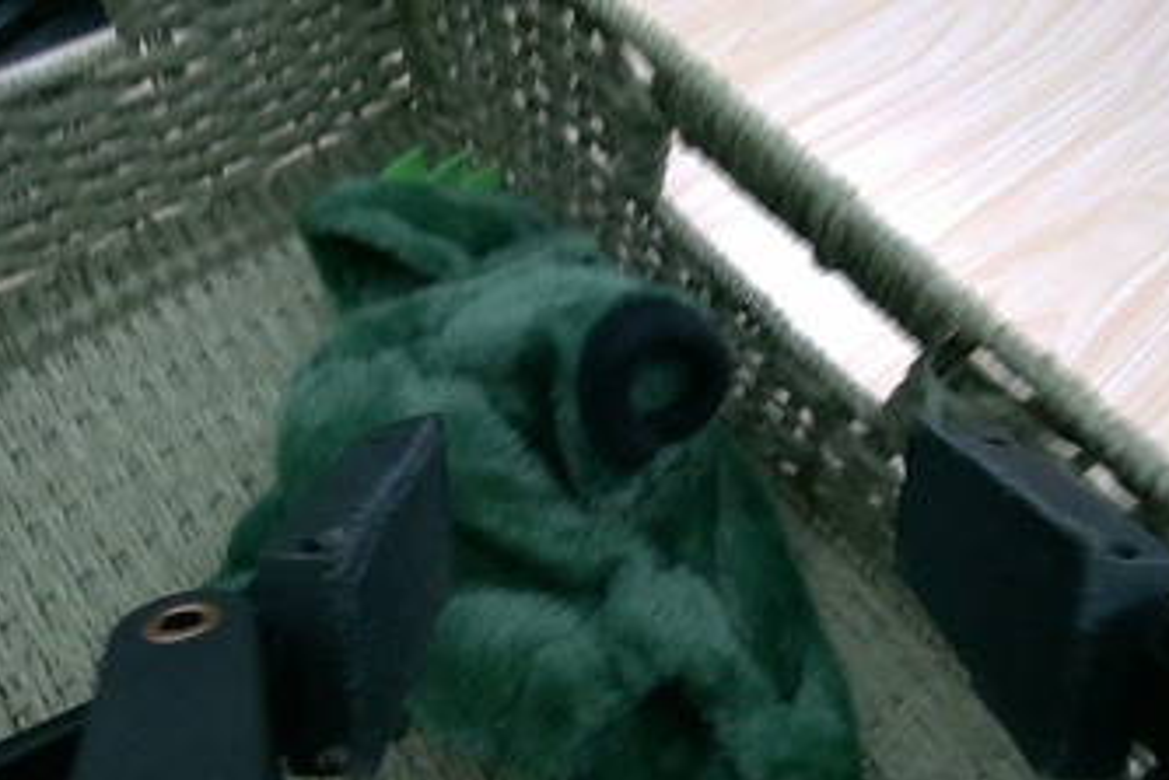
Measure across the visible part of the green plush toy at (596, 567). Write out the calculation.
True span ≈ 10.0 cm
Endpoints: (459, 750), (730, 389)
Apparent span = √((730 - 459)² + (750 - 389)²) = 451 px
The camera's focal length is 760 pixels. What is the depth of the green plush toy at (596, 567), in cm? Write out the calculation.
Distance = focal length × true span / apparent span = 760 × 10.0 / 451 = 16.9 cm
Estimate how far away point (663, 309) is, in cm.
15.5
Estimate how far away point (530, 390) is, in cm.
16.5
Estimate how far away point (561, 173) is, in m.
0.243
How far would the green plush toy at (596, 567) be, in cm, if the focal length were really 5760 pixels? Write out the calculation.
Distance = focal length × true span / apparent span = 5760 × 10.0 / 451 = 127.7 cm
